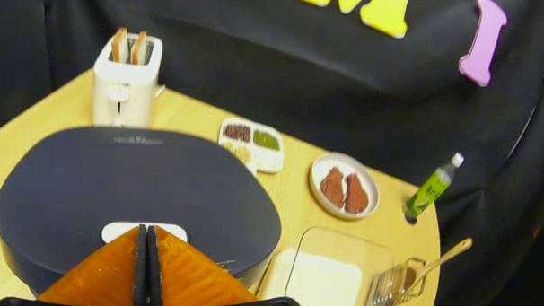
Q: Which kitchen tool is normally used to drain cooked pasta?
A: A colander
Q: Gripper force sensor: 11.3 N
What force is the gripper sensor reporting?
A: 11.3 N
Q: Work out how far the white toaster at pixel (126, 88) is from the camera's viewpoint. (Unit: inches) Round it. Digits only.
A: 16
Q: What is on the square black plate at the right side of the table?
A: The plate is round and whitish, and it holds two reddish-brown pieces of food.
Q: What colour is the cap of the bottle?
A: The bottle's cap is white.
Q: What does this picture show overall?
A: A light wooden table in front of black fabric holds a toaster with bread, a large dark-lidded appliance, a plate of reddish-brown food, a divided dish and a bottle, with orange gripper fingers at the bottom edge.
